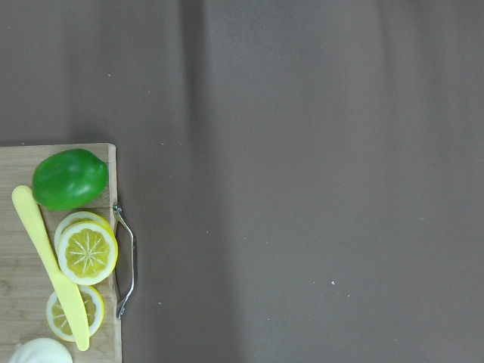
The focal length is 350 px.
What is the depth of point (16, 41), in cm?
37.1
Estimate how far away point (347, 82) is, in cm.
35.0
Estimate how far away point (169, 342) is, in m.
0.359
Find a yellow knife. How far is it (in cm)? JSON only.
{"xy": [68, 293], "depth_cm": 33.9}
